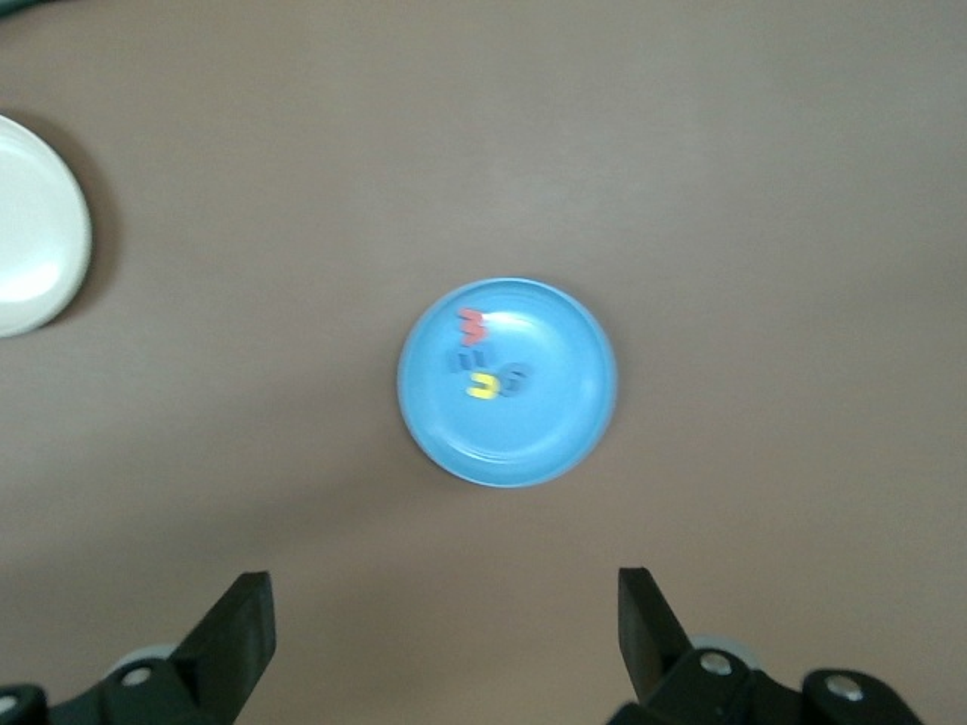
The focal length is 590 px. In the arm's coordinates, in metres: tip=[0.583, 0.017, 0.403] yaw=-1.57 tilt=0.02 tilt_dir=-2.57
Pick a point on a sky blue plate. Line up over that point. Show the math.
Sky blue plate: pixel (508, 373)
Where the gripper would land: (467, 373)
Gap right in the image ≈ 0.038 m
Gap up in the image ≈ -0.001 m
Image right, in the arm's axes = (cos(yaw), sin(yaw)) = (cos(-1.57), sin(-1.57)) = (0.001, -1.000)
Image up, in the arm's axes = (-sin(yaw), cos(yaw)) = (1.000, 0.001)
Move = gap right * image right + gap up * image up = 0.038 * (0.001, -1.000) + (-0.001) * (1.000, 0.001) = (-0.001, -0.038) m
Goal = tip + move = (0.583, 0.017) + (-0.001, -0.038) = (0.582, -0.021) m
Length of the move = sqrt((-0.001)^2 + (-0.038)^2) = 0.038 m
Lined up already (within 0.02 m)? 0.038 >= 0.02, so no
